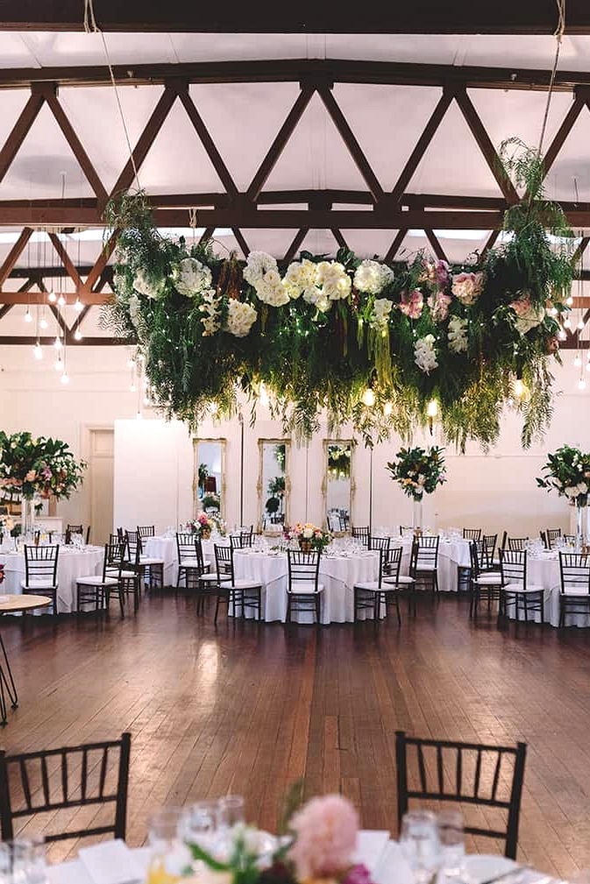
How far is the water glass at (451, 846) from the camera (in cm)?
194.1
